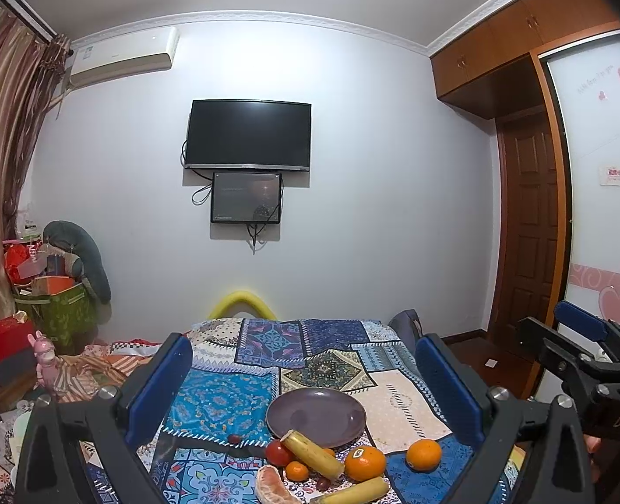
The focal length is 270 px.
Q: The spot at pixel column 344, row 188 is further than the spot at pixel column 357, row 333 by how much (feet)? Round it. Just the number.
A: 3
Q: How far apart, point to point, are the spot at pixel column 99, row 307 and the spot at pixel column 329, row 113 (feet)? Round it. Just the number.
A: 6
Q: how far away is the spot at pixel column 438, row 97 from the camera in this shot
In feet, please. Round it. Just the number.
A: 6
